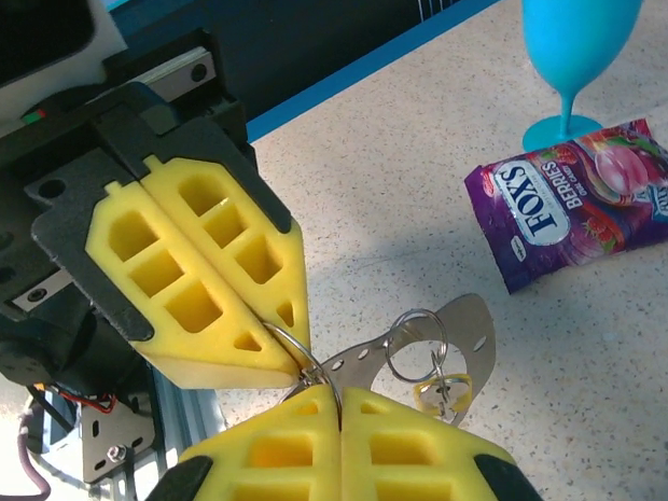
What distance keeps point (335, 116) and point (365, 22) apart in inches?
7.14

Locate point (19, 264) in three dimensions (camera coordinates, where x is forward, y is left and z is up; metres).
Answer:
(0.121, 0.091, -0.004)

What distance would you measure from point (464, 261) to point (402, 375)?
0.115 metres

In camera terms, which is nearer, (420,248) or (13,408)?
(420,248)

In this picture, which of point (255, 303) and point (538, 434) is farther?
point (538, 434)

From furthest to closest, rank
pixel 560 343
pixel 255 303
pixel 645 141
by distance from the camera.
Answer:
1. pixel 645 141
2. pixel 560 343
3. pixel 255 303

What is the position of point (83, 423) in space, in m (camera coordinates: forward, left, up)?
(0.377, 0.226, -0.157)

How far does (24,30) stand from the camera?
0.293ft

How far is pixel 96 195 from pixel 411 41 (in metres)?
0.634

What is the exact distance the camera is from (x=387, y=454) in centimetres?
7.2

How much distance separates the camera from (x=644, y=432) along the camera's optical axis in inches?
10.00

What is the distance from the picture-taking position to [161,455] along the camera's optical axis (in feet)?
1.130

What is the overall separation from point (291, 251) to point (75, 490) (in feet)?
1.213

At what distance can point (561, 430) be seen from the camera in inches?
10.56

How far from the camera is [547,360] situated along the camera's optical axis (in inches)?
11.67

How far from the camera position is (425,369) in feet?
1.053

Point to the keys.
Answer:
(444, 394)

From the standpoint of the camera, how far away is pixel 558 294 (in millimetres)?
323
